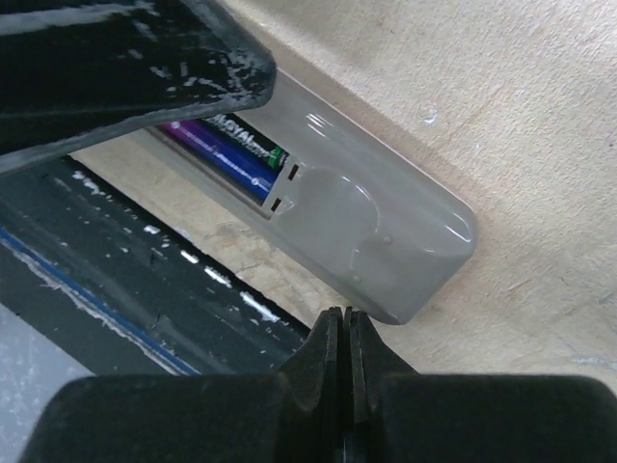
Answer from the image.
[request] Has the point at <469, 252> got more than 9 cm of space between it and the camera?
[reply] Yes
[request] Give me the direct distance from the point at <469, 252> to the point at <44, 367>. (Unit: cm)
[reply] 25.6 cm
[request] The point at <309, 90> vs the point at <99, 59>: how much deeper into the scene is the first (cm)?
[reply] 5.1 cm
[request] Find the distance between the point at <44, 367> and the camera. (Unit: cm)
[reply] 25.8 cm
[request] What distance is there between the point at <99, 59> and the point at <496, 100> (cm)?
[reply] 9.5 cm
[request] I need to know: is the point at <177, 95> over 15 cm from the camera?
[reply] No
